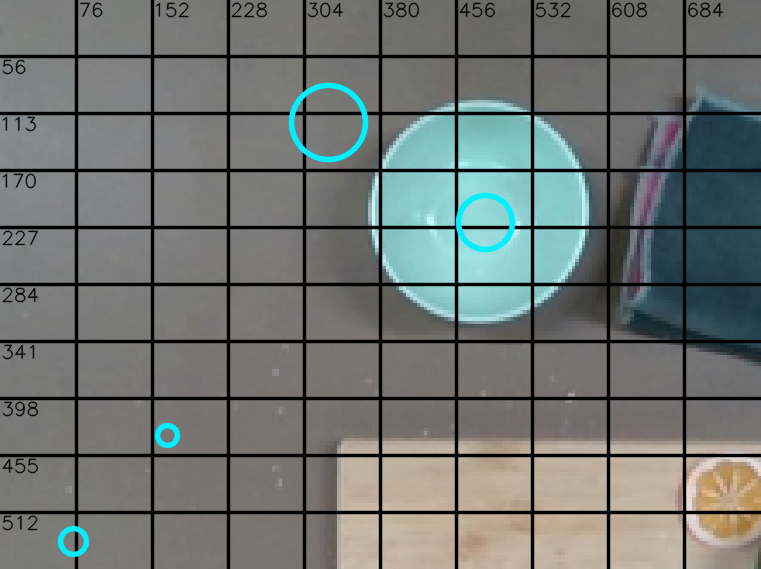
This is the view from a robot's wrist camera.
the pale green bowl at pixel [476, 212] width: 12.1 cm
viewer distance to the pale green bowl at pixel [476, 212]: 60.5 cm
